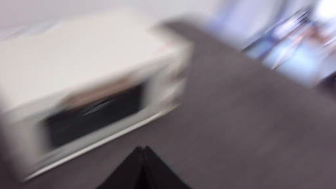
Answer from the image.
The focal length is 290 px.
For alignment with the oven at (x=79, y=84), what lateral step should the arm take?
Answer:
0.101 meters to the left.
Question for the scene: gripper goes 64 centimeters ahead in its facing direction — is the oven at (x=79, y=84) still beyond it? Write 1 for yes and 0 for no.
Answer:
0
